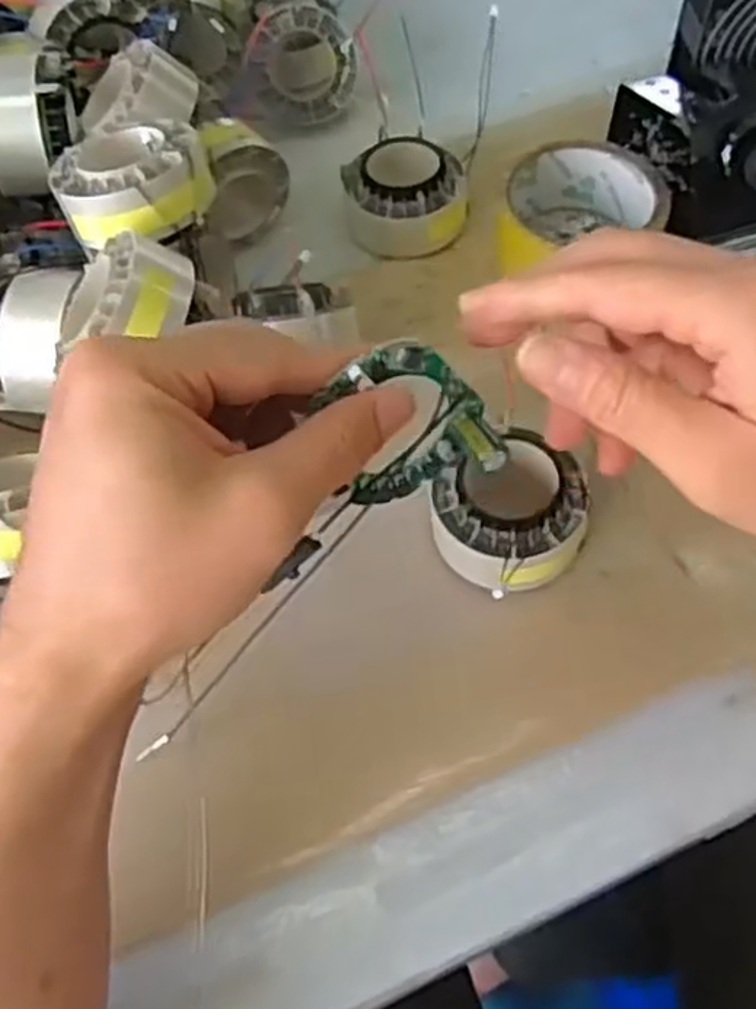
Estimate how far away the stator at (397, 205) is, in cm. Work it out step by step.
Opposite edges: (344, 197), (468, 197)
Actual span ≈ 6.7 cm
Span in the image = 468 − 344 = 124 px
Focal length ≈ 960 px
Distance = focal length × actual span ÷ span in the image = 960 × 6.7 ÷ 124 = 51.9 cm
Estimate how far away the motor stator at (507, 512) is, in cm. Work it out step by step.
Opposite edges: (508, 428), (507, 595)
Actual span ≈ 7.0 cm
Span in the image = √((508 − 507)² + (595 − 428)²) = 167 px
Distance = focal length × actual span ÷ span in the image = 960 × 7.0 ÷ 167 = 40.2 cm
